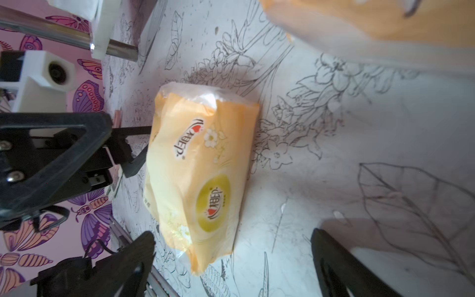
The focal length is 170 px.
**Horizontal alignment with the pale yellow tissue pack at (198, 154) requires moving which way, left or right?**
Left

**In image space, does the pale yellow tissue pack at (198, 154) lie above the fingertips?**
Yes

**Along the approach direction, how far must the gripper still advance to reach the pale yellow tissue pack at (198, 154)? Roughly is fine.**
Approximately 0.02 metres

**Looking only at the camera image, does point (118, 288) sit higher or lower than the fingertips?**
Lower

